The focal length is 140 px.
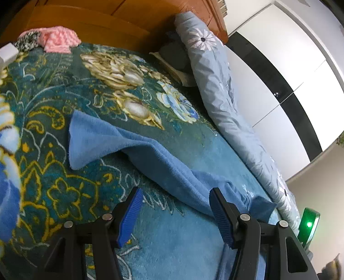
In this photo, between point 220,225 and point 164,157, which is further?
point 164,157

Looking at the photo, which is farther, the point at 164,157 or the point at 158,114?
the point at 158,114

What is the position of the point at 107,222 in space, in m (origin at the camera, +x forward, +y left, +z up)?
(0.066, 0.039, -0.047)

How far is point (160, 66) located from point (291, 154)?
198.6cm

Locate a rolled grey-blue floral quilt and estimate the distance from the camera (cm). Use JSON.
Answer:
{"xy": [219, 87], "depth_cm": 53.3}

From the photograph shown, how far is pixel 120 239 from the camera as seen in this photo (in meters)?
0.058

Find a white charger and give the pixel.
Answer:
(4, 55)

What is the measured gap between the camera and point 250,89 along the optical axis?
58.19 inches

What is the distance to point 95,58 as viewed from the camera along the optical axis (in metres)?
0.297

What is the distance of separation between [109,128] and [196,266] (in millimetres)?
229

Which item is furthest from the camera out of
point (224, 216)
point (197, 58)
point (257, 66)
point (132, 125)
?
point (257, 66)

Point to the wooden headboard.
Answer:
[92,19]

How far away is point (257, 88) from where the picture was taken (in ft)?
4.705

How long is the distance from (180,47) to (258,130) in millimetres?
1540

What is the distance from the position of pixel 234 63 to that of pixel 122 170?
1.849 metres

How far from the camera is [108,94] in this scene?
0.828 ft

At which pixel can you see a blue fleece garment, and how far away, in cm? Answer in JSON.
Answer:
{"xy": [131, 142], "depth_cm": 14.8}

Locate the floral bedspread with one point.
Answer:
(58,101)

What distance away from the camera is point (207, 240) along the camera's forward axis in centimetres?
17.4

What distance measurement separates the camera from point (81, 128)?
15.6 cm

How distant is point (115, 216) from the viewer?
2.87 inches

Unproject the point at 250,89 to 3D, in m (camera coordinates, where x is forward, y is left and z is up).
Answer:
(1.479, -0.981, 0.650)
